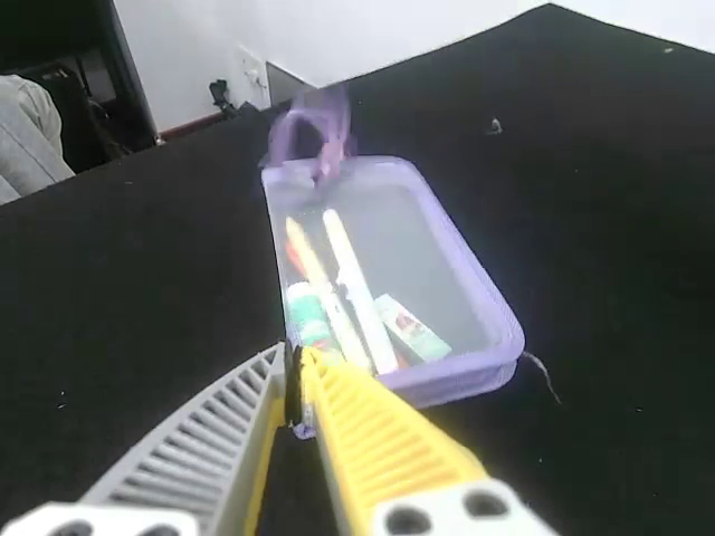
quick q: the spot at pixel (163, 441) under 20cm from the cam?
yes
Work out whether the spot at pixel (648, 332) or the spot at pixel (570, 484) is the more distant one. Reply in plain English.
Between the spot at pixel (648, 332) and the spot at pixel (570, 484), the object deeper in the scene is the spot at pixel (648, 332).
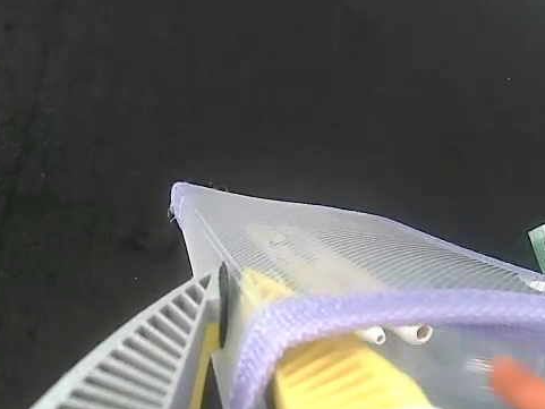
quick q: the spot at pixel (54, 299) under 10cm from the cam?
no
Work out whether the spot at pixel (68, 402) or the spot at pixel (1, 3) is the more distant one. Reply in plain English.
Between the spot at pixel (68, 402) and the spot at pixel (1, 3), the object deeper in the scene is the spot at pixel (1, 3).
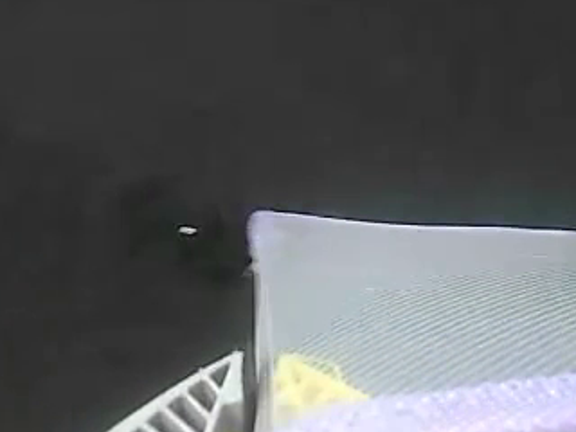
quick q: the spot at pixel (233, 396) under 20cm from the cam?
yes
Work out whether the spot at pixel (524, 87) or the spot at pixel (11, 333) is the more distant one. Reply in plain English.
Between the spot at pixel (524, 87) and the spot at pixel (11, 333), the object deeper in the scene is the spot at pixel (524, 87).
